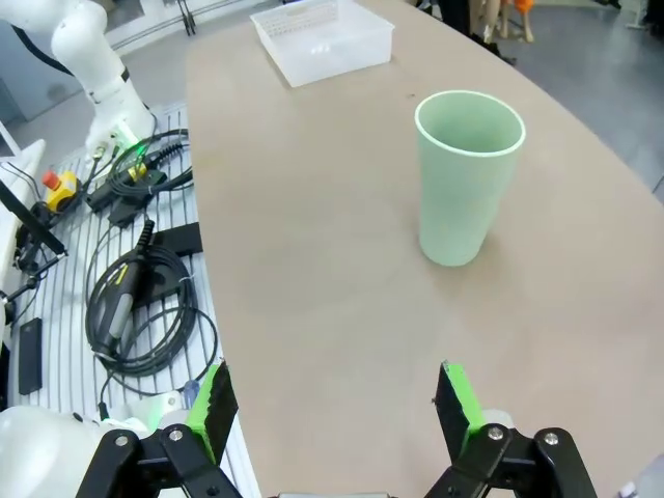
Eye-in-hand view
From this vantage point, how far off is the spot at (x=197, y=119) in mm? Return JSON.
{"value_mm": 598}

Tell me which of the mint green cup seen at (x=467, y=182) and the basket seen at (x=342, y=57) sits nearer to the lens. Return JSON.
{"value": "mint green cup"}

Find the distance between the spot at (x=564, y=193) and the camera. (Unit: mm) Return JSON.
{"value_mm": 412}

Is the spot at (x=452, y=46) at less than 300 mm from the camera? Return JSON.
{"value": false}

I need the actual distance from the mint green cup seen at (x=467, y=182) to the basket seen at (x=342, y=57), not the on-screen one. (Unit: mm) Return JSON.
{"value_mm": 454}

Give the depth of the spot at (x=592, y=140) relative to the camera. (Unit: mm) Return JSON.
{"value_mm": 461}

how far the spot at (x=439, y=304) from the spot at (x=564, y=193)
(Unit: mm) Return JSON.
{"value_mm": 236}

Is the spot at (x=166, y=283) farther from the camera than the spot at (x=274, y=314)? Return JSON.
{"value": true}

